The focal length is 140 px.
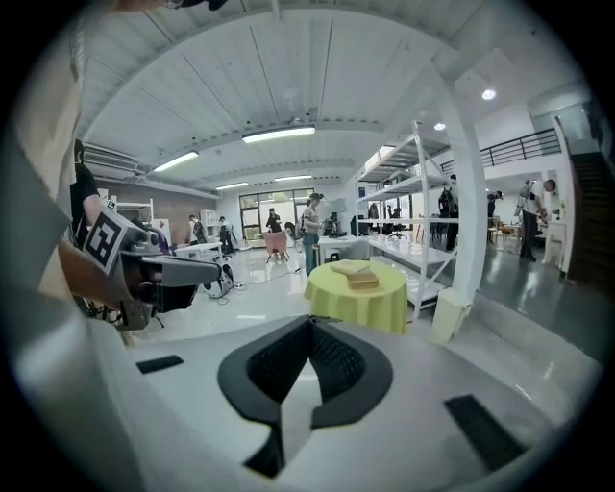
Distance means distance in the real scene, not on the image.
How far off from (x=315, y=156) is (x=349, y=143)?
3.403 feet

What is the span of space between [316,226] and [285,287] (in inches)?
45.81

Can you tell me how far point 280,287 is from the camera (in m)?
2.356

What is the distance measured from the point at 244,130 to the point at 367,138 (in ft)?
8.685

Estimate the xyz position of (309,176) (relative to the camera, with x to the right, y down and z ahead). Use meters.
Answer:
(0.046, -2.151, 4.574)

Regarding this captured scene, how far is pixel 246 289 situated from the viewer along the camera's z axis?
2307 mm

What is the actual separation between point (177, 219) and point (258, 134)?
3948 mm

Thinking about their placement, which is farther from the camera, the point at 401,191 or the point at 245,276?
the point at 245,276

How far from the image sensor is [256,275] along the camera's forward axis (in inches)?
117.75

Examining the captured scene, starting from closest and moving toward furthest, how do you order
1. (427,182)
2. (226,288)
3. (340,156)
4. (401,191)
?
1. (427,182)
2. (401,191)
3. (226,288)
4. (340,156)

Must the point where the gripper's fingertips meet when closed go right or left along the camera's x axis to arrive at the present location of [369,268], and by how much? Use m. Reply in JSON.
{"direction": "right", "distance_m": 0.409}

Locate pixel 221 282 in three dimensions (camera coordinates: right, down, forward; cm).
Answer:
(-139.3, 65.9, 206.9)

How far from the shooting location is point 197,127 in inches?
68.04

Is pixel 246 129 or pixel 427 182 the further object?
pixel 246 129

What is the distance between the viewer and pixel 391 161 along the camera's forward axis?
5.792 ft

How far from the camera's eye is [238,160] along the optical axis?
342.2cm

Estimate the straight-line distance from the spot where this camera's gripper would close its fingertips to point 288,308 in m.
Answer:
1.843

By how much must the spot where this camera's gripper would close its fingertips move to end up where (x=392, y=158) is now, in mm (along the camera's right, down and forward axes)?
(1137, -1169, 1524)

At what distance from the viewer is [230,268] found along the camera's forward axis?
2402 millimetres

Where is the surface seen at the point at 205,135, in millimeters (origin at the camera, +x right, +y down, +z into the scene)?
(-1959, -1993, 2031)

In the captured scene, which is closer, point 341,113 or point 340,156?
point 341,113

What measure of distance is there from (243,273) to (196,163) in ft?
10.303

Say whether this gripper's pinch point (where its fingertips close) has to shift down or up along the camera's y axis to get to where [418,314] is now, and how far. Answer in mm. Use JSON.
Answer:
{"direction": "down", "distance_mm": 740}

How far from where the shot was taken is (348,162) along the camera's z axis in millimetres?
4109

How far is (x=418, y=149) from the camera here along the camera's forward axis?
1.019m

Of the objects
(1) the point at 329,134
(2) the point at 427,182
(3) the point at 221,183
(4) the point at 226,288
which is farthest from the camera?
(3) the point at 221,183

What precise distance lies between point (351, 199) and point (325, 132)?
3640 mm
